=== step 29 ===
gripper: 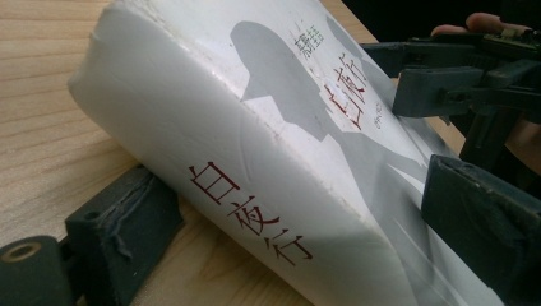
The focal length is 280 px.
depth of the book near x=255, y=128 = 61 millimetres.
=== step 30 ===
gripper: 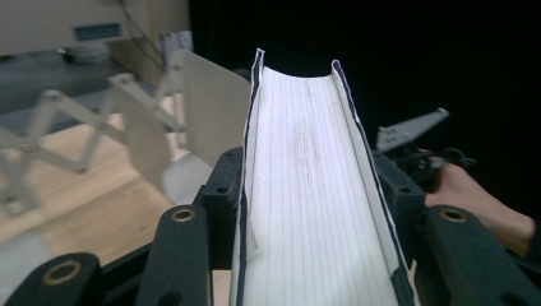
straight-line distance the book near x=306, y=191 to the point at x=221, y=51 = 1591 millimetres.
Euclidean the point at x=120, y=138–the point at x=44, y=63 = 1937 millimetres.
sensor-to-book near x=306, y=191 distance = 86 millimetres.
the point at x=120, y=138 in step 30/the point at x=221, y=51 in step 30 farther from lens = The point at x=221, y=51 in step 30.
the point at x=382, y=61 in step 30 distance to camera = 944 millimetres.
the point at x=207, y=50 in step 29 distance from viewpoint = 60 millimetres.
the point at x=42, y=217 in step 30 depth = 329 millimetres.
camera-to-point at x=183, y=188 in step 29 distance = 71 millimetres.
